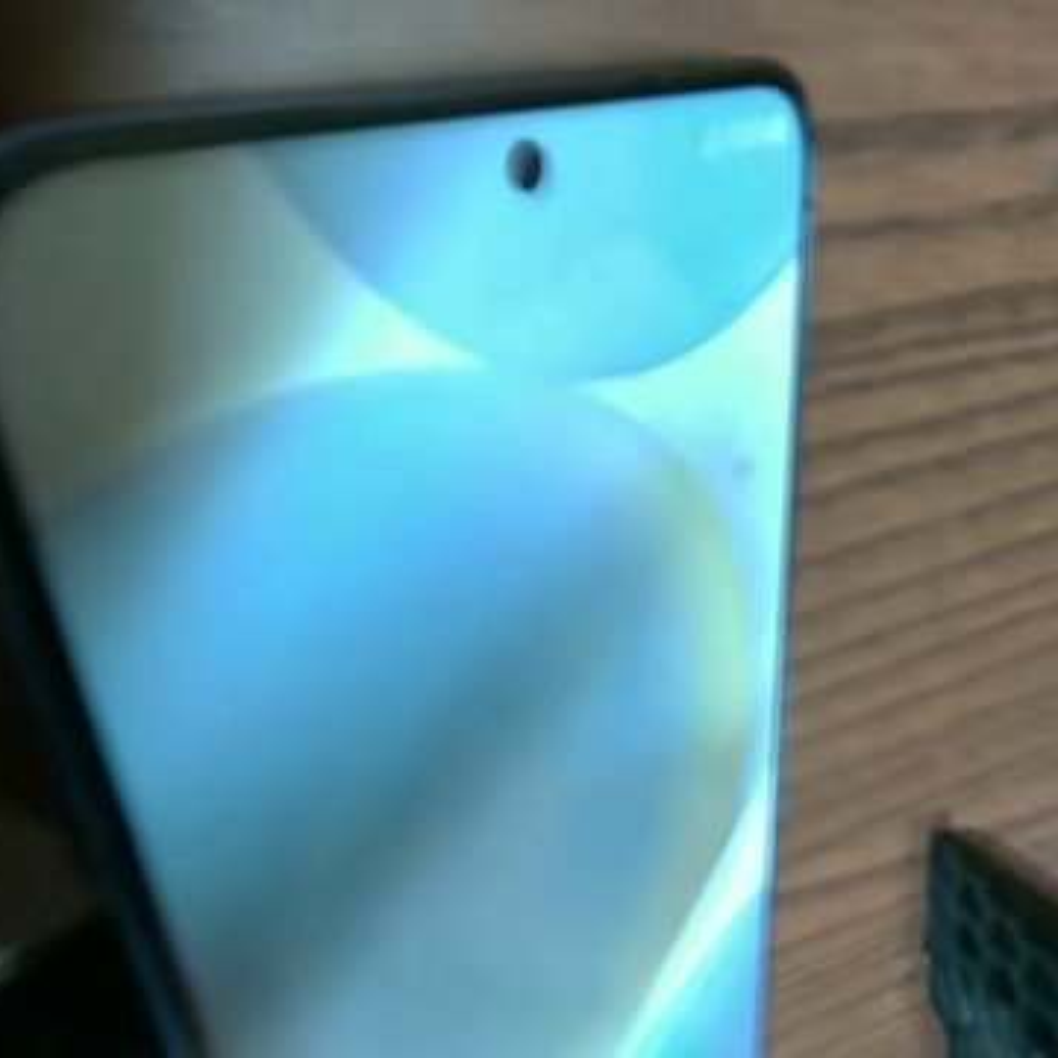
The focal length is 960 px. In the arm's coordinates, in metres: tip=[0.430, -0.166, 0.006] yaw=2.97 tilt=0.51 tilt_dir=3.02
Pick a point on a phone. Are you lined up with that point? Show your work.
Phone: pixel (351, 348)
Going straight down, the gripper lands at: (574, 857)
Gap right in the image ≈ -0.017 m
Gap up in the image ≈ 0.054 m
Image right, in the arm's axes = (cos(yaw), sin(yaw)) = (cos(2.97), sin(2.97)) = (-0.985, 0.171)
Image up, in the arm's axes = (-sin(yaw), cos(yaw)) = (-0.171, -0.985)
Move = gap right * image right + gap up * image up = -0.017 * (-0.985, 0.171) + 0.054 * (-0.171, -0.985) = (0.008, -0.056) m
New position = tip + move = (0.430, -0.166) + (0.008, -0.056) = (0.438, -0.222) m
Distance to move = sqrt(0.008^2 + (-0.056)^2) = 0.057 m
Lined up (within 0.02 m)? 0.057 >= 0.02, so no
